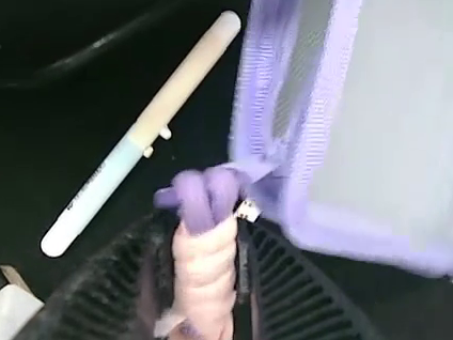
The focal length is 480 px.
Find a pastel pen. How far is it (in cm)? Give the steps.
Position in the image: (142, 129)
Opposite edges: (50, 255), (239, 19)
Apparent span = sqrt((239 - 50)^2 + (255 - 19)^2) = 302 px
Physical span ≈ 14.6 cm
Distance from the camera = focal length * physical span / apparent span = 480 * 14.6 / 302 = 23.2 cm
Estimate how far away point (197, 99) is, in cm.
24.5
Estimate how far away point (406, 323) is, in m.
0.304
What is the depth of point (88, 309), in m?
0.094
